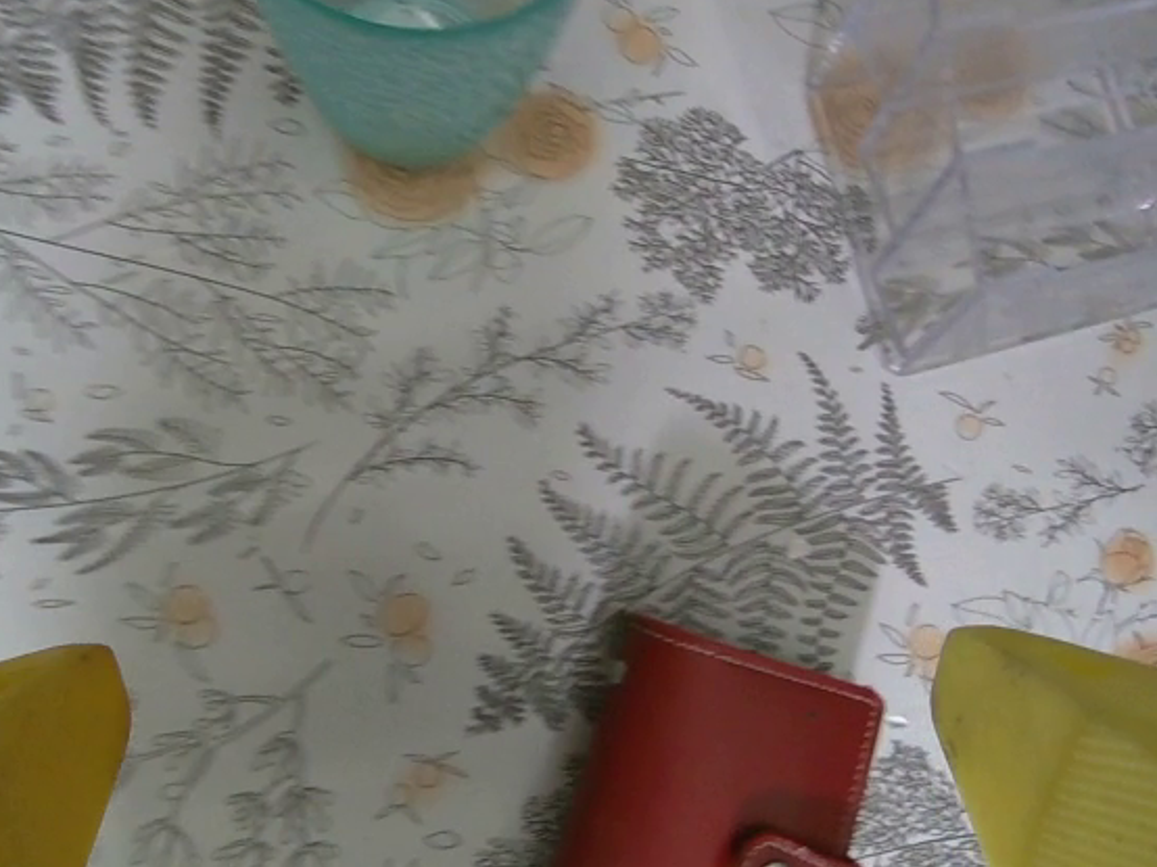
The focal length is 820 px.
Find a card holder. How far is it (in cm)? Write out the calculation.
Location: (725, 774)
Edges: (593, 746), (854, 829)
Size in the image = √((854 - 593)² + (829 - 746)²) = 274 px
Actual size ≈ 7.4 cm
Depth = focal length × actual size / size in the image = 820 × 7.4 / 274 = 22.1 cm
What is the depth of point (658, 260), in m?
0.244
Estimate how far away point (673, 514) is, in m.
0.236
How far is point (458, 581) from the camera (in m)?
0.227
